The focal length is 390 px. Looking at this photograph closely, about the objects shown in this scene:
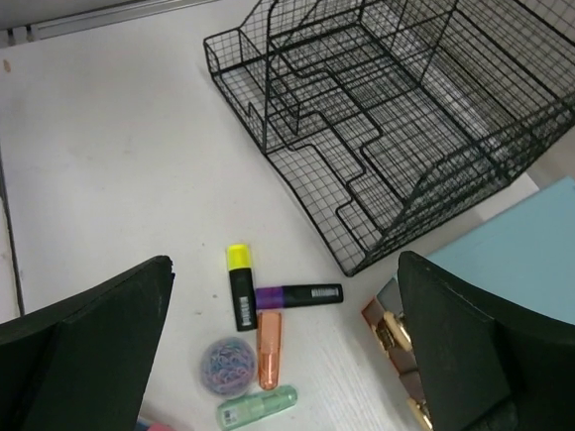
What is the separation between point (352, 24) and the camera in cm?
70.8

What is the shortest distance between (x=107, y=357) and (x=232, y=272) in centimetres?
37.4

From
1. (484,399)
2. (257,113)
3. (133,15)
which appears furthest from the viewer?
(133,15)

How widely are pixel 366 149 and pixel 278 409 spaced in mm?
370

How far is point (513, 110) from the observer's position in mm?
570

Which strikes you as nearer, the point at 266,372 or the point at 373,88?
the point at 266,372

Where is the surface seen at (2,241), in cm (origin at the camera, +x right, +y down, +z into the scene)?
(-35.4, 3.2, 49.2)

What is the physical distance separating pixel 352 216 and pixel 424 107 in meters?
0.242

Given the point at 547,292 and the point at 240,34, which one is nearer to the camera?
the point at 547,292

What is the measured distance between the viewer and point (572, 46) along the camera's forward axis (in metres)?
0.460

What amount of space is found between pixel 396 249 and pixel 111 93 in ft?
1.593

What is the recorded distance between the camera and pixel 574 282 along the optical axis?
0.342 meters

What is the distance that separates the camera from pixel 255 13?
713 mm

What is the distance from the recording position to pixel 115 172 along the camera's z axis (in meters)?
0.545

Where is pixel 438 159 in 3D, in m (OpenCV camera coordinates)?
(0.226, -0.085, 0.578)

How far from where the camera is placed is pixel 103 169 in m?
0.546

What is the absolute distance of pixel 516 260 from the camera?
0.350 m

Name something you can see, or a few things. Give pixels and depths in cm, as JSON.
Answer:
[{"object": "white desk", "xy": [108, 169], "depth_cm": 54.6}, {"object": "yellow-capped highlighter", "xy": [240, 286], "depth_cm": 46.4}]
